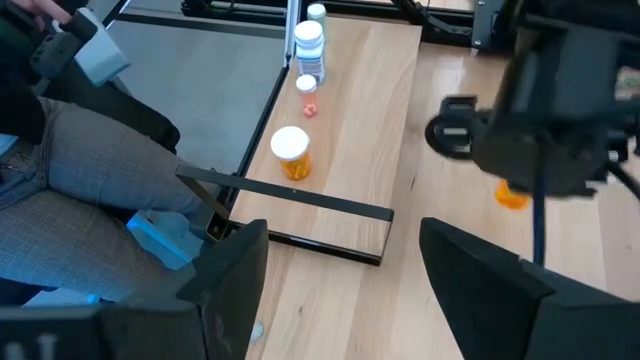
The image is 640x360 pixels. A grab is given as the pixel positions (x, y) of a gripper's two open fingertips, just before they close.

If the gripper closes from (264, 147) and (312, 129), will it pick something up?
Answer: No

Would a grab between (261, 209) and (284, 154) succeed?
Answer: No

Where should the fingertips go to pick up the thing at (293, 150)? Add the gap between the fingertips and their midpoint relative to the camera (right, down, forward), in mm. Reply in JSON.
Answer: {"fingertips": [[268, 163], [318, 147]], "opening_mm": 66, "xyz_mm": [-33, -25, 407]}

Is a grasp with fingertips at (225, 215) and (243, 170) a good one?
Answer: Yes

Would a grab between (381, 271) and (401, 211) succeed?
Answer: No

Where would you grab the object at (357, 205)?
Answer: [[235, 222], [260, 171]]

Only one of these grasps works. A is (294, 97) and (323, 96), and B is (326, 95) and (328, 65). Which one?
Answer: A

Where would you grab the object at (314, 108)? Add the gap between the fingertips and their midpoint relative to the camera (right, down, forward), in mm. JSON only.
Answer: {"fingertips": [[293, 98], [324, 95]], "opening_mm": 45, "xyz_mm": [-16, -110, 455]}

